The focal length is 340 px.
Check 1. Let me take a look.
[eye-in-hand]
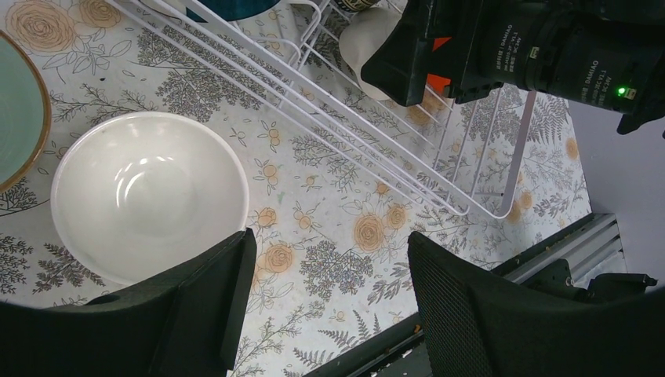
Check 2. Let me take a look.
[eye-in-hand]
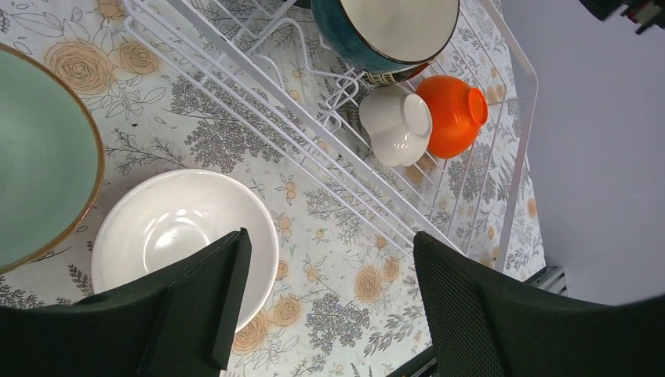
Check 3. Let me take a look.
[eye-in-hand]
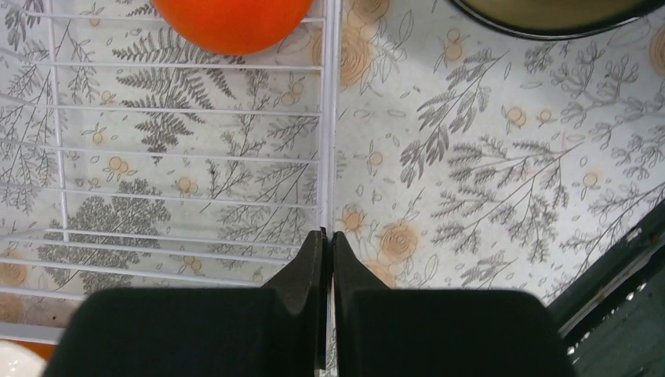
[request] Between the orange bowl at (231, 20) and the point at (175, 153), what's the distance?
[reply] 4.7in
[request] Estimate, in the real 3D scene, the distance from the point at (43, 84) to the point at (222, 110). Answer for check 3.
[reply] 5.9in
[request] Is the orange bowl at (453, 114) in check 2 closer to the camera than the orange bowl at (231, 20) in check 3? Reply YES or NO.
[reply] NO
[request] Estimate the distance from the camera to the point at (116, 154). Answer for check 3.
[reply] 10.5in
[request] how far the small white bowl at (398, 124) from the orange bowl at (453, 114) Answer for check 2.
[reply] 3.9in
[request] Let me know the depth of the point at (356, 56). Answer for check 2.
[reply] 9.3in
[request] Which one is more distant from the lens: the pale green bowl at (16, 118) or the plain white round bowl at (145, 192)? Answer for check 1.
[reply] The plain white round bowl
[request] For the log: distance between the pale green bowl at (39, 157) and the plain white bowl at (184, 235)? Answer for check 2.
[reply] 4.1in
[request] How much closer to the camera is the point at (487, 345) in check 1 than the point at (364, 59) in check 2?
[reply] 6.5in
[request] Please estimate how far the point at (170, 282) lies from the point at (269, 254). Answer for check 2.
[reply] 6.7in
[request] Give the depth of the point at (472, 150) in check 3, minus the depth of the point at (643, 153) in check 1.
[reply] -14.1in
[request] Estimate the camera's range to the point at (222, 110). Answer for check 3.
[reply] 9.9in
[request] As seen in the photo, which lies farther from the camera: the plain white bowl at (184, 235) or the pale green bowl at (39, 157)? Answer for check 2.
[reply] The plain white bowl
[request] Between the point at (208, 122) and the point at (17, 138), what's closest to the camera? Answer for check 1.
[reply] The point at (17, 138)
